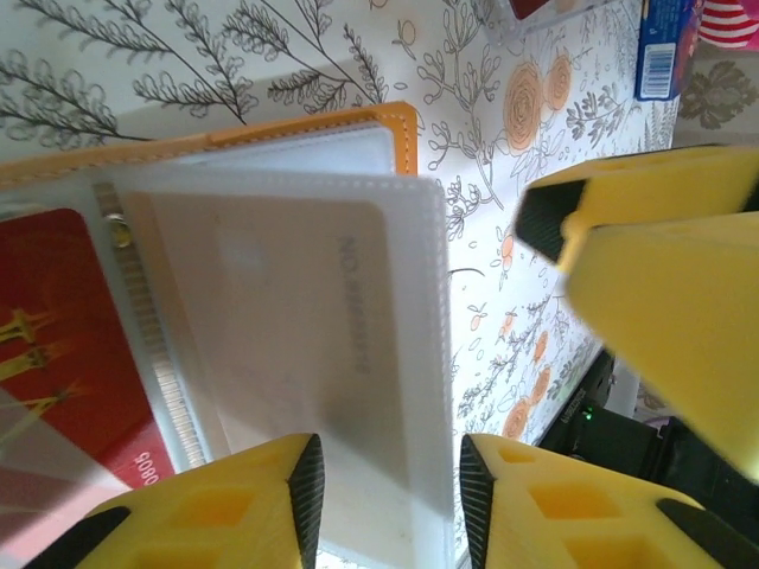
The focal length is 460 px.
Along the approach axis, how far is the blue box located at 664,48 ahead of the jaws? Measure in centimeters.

27.9 centimeters forward.

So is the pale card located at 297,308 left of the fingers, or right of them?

Left for the pale card located at 297,308.

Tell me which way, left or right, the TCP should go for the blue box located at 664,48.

Right, I think.

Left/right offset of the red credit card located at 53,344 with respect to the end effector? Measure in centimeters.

6.1 centimeters left or so.

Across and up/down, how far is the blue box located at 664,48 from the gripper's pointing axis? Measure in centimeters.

Move 18.7 centimeters right and 8.1 centimeters up.

